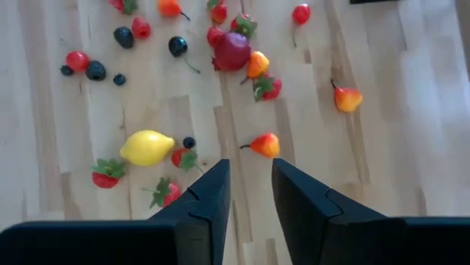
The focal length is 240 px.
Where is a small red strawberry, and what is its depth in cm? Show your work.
Position in the image: (108, 173)
Opposite edges: (108, 161), (108, 188)
Apparent size = 188 - 161 = 27 px
Physical size ≈ 3.2 cm
Depth = focal length * physical size / apparent size = 240 * 3.2 / 27 = 28.4 cm
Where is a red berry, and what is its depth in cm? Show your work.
Position in the image: (77, 59)
Opposite edges: (77, 51), (77, 71)
Apparent size = 71 - 51 = 20 px
Physical size ≈ 2.5 cm
Depth = focal length * physical size / apparent size = 240 * 2.5 / 20 = 30.0 cm
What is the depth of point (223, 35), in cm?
30.2
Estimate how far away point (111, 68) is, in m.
0.32
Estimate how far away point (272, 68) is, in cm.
33.1
